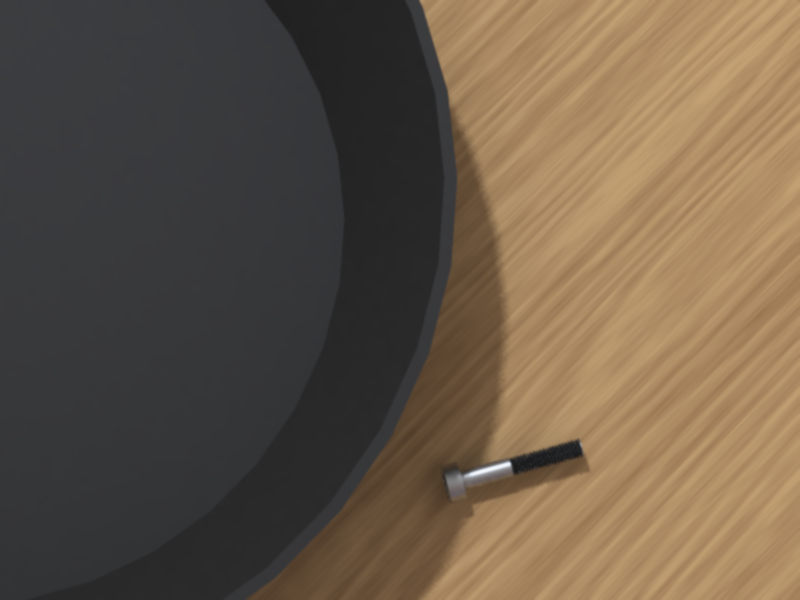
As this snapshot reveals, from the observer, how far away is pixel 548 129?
29.83 inches

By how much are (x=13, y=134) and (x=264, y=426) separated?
0.314ft

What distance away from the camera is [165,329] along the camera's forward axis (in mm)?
744

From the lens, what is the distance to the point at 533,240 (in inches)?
29.62

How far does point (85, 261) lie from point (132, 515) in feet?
0.208

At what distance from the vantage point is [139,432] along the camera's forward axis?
0.739 meters

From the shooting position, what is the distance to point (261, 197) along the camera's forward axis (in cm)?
75.0

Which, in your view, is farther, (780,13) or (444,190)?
(780,13)

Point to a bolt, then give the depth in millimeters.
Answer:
(504, 468), 734 millimeters

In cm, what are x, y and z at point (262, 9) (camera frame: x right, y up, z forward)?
(-3.4, 7.2, 76.0)

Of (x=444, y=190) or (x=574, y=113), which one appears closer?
(x=444, y=190)

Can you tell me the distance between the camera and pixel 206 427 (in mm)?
739

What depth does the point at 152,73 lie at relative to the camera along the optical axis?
757 millimetres

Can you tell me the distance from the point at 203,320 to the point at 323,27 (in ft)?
0.253

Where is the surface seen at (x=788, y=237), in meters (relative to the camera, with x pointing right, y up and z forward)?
(0.095, 0.015, 0.752)

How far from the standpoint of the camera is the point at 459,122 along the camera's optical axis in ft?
2.488

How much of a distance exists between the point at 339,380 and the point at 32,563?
86 mm
